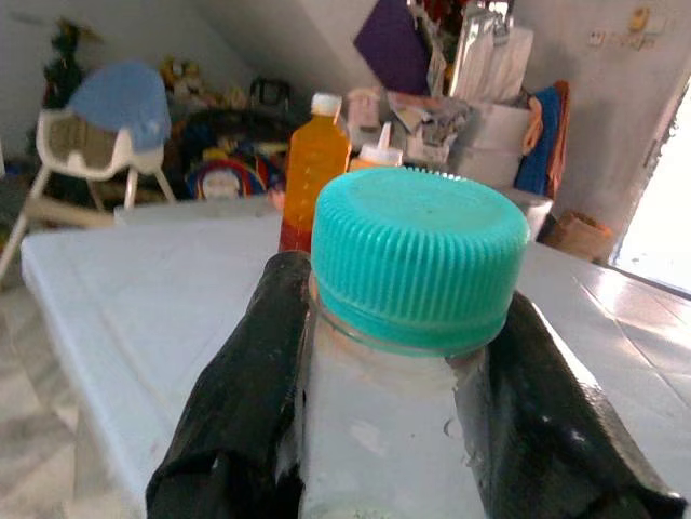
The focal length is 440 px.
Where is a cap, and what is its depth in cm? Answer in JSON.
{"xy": [418, 249], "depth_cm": 5.8}
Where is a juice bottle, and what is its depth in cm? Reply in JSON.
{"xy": [320, 148], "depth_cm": 44.4}
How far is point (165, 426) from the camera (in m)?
0.270
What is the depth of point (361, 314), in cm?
6.3
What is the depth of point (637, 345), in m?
0.490
